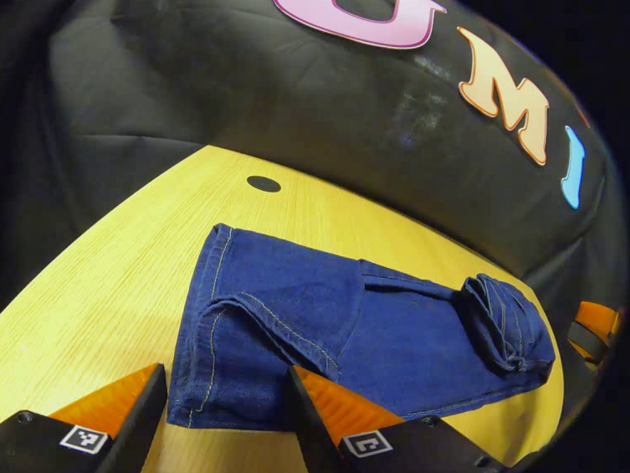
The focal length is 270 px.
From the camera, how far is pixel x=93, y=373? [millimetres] 93 mm
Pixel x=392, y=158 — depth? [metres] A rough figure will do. 0.49 m
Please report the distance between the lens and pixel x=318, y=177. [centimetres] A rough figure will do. 53 cm
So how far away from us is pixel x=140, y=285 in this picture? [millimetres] 162 mm
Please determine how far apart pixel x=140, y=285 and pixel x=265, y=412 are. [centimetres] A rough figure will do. 14 cm
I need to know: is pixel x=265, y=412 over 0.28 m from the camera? no
